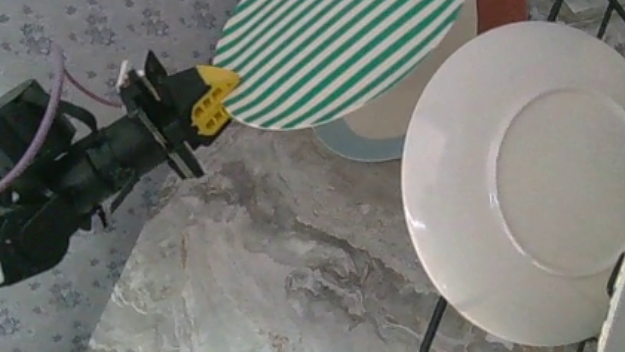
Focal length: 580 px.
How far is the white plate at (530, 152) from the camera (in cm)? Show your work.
True size ≈ 19.1 cm
Edges: (474, 323), (569, 27)
Size in pixels = √((569 - 474)² + (323 - 27)²) = 311 px
Distance = focal length · true size / size in pixels = 580 · 19.1 / 311 = 35.6 cm
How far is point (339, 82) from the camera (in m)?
0.46
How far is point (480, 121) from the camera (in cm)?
32.8
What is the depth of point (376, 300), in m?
0.51
